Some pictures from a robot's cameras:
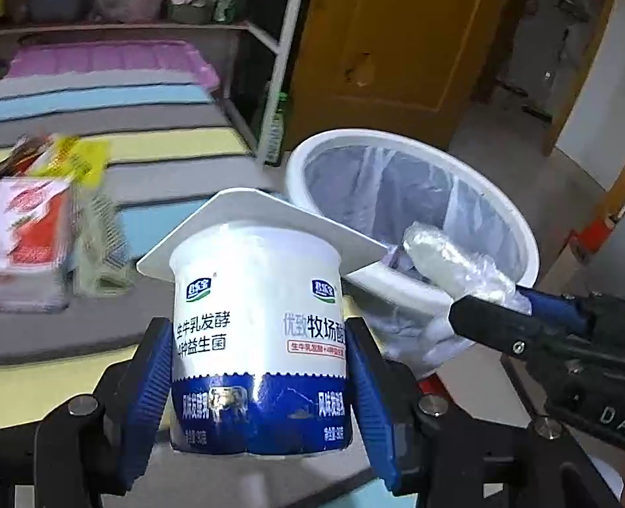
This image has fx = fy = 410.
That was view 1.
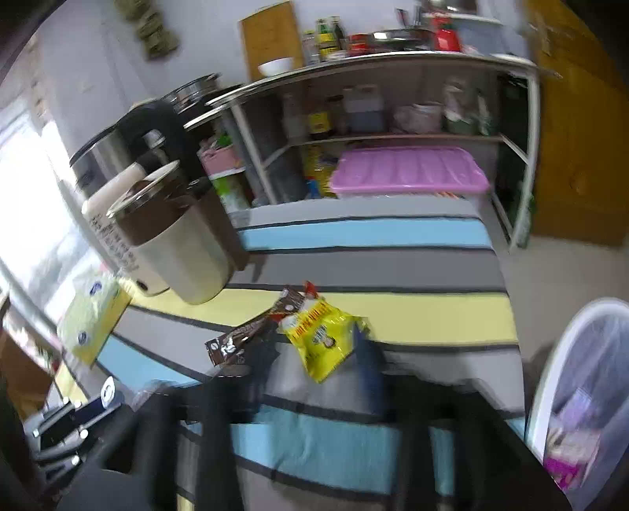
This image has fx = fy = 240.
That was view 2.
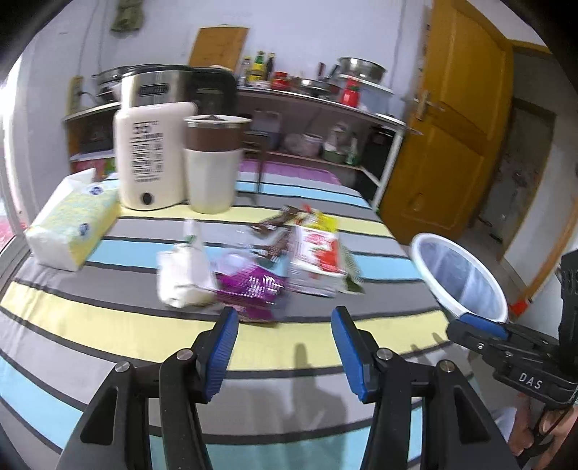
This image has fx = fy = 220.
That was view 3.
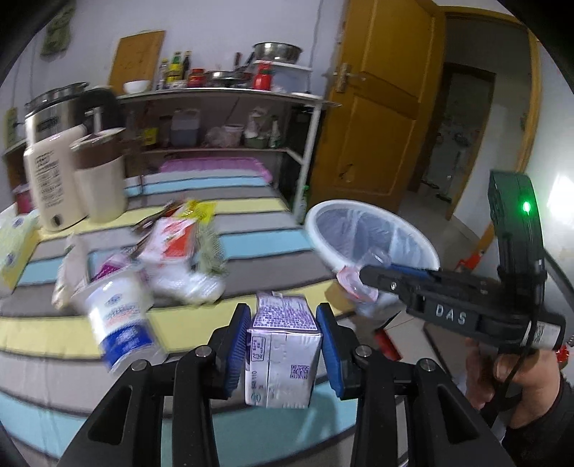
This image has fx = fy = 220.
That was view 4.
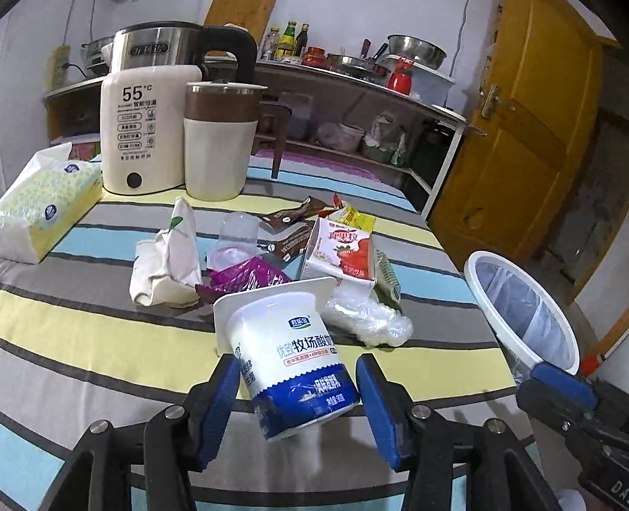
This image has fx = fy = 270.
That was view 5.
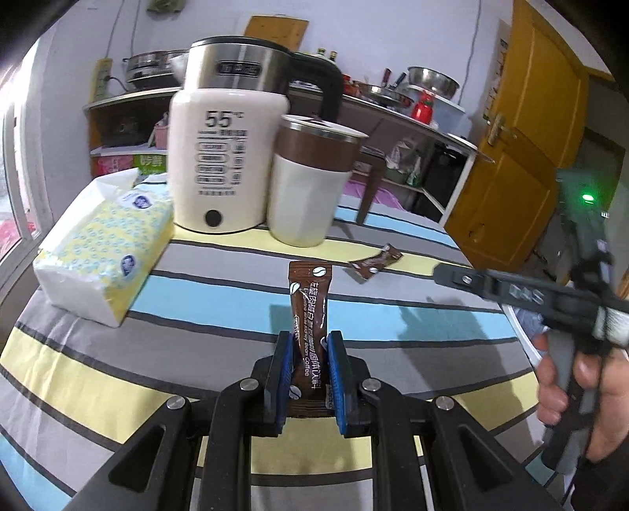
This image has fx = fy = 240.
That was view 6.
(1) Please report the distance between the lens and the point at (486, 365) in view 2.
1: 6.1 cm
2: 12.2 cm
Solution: 2
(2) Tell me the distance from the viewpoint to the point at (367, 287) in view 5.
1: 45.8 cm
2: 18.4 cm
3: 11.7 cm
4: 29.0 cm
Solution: 2
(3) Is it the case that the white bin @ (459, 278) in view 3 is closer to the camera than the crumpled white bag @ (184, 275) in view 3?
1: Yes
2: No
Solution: 2
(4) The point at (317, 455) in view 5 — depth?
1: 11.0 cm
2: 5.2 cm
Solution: 1
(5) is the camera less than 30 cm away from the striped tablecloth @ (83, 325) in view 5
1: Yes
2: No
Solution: 1
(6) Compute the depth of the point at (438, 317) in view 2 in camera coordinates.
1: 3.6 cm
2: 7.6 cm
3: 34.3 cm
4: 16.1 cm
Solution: 4
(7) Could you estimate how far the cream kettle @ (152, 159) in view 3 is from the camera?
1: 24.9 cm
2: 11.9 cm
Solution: 1
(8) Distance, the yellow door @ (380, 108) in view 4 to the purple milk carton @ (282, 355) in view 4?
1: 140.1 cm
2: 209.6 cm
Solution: 1
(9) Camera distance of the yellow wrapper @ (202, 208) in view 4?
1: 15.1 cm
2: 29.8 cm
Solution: 2
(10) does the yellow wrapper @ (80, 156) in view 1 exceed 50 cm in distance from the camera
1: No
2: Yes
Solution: 1
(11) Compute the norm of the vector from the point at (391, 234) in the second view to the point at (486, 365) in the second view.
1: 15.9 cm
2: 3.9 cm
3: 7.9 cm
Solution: 1
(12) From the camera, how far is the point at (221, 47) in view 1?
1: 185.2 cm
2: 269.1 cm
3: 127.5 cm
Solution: 3
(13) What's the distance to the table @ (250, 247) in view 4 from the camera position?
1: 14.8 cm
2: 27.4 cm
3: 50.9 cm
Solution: 2
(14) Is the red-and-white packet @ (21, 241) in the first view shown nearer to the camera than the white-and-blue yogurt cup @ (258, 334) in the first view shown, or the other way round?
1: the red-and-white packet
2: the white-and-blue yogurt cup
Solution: 2
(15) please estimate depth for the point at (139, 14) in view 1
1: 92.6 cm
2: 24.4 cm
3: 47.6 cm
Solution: 1
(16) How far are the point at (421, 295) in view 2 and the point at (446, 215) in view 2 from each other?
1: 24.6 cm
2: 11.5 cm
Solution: 2
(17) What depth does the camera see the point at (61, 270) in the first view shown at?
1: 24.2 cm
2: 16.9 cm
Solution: 2
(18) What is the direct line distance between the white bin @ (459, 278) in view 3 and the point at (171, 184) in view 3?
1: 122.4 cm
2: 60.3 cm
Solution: 2
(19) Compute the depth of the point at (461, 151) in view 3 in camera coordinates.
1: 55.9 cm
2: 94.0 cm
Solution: 2
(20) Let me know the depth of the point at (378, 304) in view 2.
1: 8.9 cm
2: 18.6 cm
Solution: 2
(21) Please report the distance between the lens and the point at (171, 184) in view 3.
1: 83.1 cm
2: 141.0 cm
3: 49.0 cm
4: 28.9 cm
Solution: 4
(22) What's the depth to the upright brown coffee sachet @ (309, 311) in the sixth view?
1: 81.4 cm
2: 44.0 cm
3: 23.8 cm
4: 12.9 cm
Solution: 4
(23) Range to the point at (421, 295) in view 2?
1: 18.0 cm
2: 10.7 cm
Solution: 1
